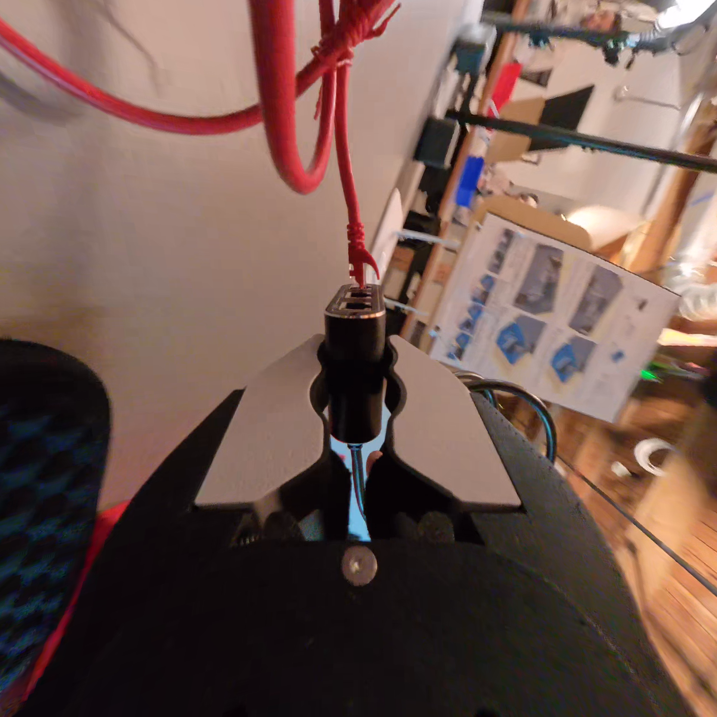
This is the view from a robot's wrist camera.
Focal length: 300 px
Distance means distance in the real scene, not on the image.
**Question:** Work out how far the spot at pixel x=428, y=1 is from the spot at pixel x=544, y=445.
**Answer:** 4766 millimeters

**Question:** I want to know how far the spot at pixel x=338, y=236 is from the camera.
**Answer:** 377 millimeters

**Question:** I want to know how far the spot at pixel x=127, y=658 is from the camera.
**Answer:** 40 millimeters

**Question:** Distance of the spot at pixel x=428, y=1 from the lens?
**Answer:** 363 millimeters

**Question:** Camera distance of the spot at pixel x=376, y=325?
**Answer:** 109 millimeters

